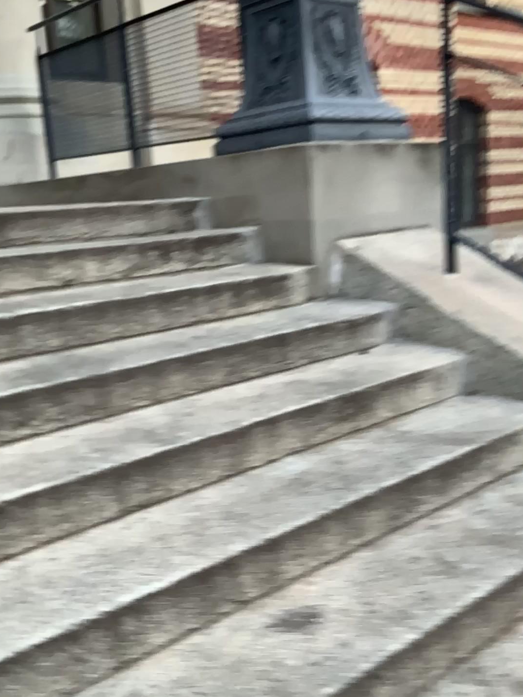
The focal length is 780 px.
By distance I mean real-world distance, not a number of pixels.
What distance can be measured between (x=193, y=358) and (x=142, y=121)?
2387mm

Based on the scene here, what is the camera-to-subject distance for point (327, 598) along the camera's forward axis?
1.68 m

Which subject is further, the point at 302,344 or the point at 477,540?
the point at 302,344

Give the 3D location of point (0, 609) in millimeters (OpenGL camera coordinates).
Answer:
(-483, -483, -1439)

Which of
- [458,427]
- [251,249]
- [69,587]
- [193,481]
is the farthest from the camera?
[251,249]

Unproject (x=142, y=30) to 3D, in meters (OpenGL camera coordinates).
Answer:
(-0.67, 1.78, -4.38)

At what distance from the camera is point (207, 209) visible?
11.0ft

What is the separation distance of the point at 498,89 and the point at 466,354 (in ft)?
3.12

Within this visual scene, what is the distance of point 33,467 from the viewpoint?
1.77 metres

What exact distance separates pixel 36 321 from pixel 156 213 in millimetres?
992

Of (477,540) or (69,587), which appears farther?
(477,540)

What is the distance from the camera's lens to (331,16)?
3276 millimetres

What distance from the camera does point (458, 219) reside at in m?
2.93

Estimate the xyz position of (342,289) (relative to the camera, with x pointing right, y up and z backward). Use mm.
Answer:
(312, 228, -2990)

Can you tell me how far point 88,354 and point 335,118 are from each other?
161 centimetres

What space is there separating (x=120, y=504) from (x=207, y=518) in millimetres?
205

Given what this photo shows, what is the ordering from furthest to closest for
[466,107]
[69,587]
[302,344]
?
[466,107] > [302,344] > [69,587]

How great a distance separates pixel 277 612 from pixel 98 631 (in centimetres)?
38

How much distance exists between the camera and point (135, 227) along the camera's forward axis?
3.05 m

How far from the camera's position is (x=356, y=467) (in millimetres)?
2069

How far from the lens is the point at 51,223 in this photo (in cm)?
292

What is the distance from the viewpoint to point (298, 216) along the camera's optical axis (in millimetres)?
3018
